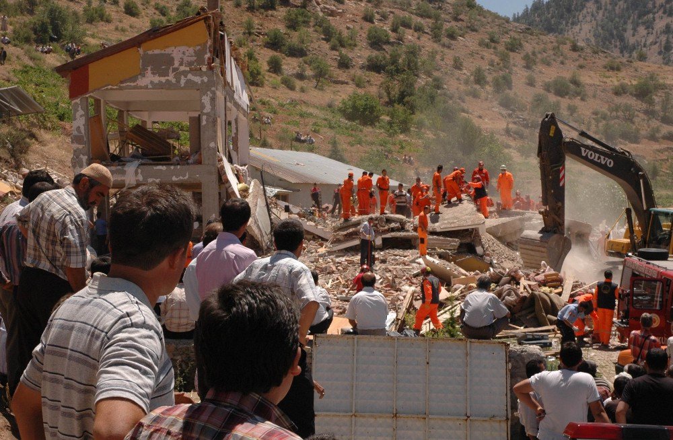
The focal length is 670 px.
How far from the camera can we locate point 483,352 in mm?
5809

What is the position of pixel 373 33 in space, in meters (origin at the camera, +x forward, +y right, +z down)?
(79.81, 4.36, -22.13)

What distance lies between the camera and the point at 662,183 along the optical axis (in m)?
55.0

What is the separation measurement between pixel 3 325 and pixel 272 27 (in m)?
72.7

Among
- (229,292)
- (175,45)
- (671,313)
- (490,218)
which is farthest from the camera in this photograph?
(490,218)

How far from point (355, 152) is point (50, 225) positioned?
161ft

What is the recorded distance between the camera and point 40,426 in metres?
2.41

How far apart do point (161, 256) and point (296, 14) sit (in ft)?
258

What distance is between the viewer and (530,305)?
1353 cm

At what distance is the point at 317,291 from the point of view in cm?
437

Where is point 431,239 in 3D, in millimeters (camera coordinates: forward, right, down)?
(18828, 2652, 557)

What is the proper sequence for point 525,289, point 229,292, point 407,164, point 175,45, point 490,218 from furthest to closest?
point 407,164 → point 490,218 → point 175,45 → point 525,289 → point 229,292

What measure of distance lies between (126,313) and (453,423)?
4210 millimetres

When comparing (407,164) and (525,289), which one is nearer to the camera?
(525,289)

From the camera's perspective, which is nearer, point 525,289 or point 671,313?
point 671,313

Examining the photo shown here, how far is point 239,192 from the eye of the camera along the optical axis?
17938 mm

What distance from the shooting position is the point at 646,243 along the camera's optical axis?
53.2 feet

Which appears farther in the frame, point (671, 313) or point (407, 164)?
point (407, 164)

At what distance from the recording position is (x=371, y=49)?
78875mm

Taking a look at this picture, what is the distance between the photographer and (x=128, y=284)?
2281 mm

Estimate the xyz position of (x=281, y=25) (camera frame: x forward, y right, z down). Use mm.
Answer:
(76312, -6236, -22075)

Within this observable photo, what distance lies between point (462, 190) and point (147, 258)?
20.7m

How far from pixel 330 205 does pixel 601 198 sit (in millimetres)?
14829
